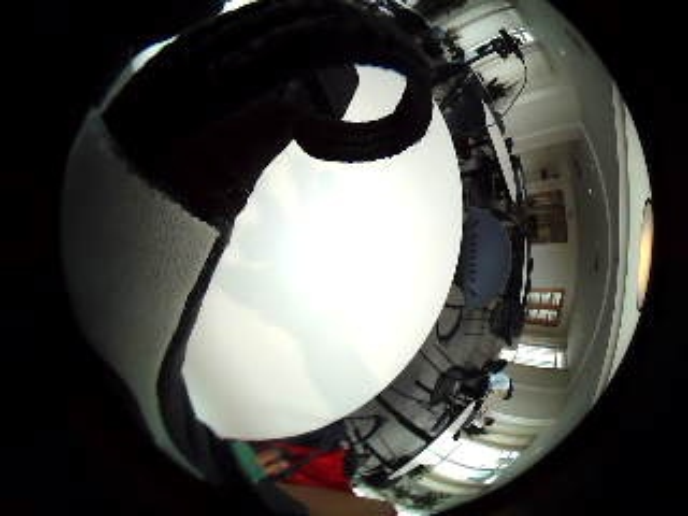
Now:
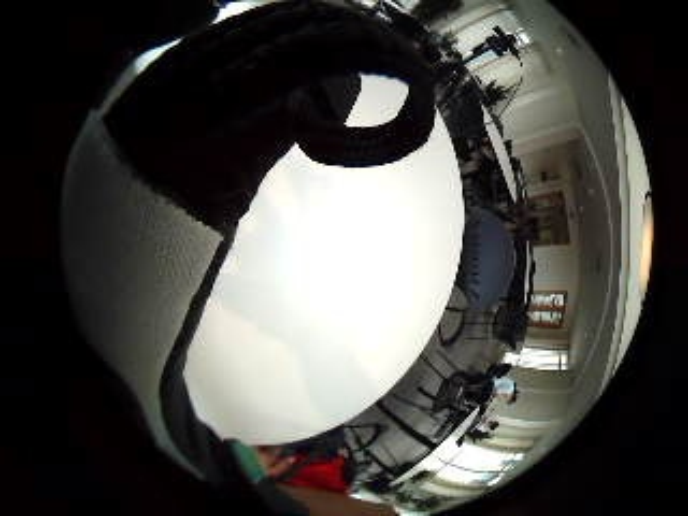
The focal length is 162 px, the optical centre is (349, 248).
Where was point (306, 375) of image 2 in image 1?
[311, 370]
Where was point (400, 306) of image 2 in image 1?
[401, 302]
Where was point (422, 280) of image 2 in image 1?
[421, 277]
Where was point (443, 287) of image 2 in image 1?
[442, 285]
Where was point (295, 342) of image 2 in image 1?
[301, 339]
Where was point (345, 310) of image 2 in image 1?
[348, 307]
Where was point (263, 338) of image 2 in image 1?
[270, 336]
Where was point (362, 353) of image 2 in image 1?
[364, 348]
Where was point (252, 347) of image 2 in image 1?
[259, 345]
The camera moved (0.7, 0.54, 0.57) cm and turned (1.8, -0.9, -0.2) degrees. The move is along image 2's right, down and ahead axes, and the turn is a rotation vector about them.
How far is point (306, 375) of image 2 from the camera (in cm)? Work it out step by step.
Match in image 1: (311, 370)
Lens distortion: too large to triangulate
Estimated depth ≈ 17.4 cm
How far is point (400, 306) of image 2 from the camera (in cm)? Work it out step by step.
Match in image 1: (401, 302)
Lens distortion: small
Without the rotation = (401, 302) rotated by (-1.8, 0.9, 0.2) degrees = (404, 308)
Shift in x = 404 - 400 = 4 px, too small to triangulate
Estimated depth ≈ 25.8 cm
